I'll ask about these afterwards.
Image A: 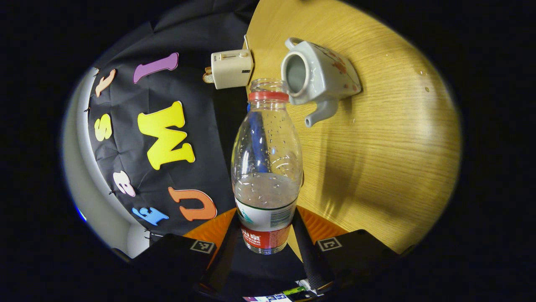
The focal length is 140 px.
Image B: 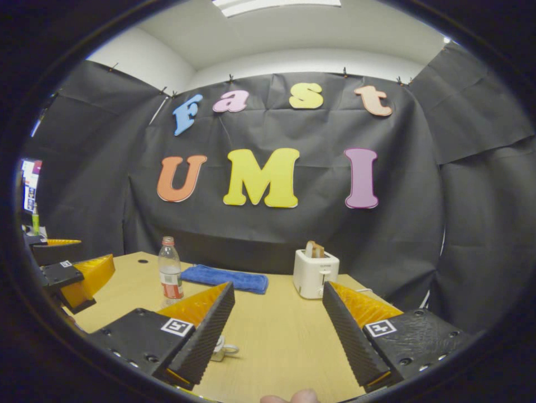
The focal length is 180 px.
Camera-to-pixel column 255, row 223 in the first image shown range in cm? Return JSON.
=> {"result_cm": 9.5}
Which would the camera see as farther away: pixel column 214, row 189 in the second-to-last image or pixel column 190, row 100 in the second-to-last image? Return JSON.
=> {"result": "pixel column 214, row 189 in the second-to-last image"}
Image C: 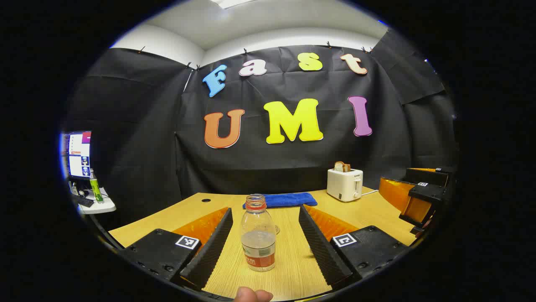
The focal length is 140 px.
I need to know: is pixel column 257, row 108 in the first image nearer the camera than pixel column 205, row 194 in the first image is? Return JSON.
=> {"result": true}
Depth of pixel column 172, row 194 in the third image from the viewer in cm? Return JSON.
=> {"result_cm": 71.7}
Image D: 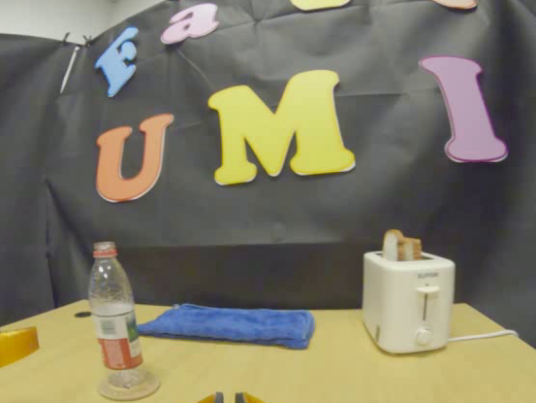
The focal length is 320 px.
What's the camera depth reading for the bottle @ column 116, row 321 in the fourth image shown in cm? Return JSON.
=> {"result_cm": 32.8}
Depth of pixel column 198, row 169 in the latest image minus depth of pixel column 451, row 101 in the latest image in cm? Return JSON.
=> {"result_cm": 25.3}
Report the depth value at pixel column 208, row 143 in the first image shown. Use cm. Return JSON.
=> {"result_cm": 60.6}
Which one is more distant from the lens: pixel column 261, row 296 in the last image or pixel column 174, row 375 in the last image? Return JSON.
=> {"result": "pixel column 261, row 296 in the last image"}
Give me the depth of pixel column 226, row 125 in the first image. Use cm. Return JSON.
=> {"result_cm": 61.3}
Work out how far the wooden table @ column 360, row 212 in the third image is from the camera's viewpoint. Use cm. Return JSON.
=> {"result_cm": 37.6}
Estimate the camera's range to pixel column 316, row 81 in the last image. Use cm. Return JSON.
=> {"result_cm": 75.7}
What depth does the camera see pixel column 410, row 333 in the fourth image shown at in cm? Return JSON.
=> {"result_cm": 40.5}
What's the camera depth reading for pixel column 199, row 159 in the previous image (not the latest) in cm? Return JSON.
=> {"result_cm": 78.8}
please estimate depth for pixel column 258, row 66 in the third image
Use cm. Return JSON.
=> {"result_cm": 79.7}
